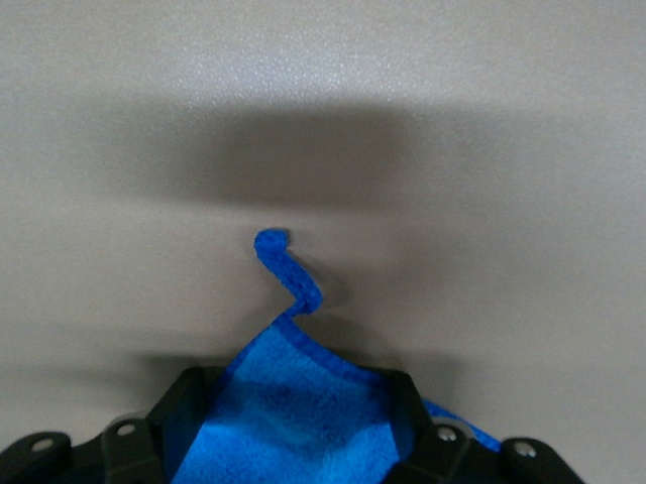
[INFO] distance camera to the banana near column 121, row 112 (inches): No banana in view
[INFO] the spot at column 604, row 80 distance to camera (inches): 4.7
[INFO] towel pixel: column 293, row 424
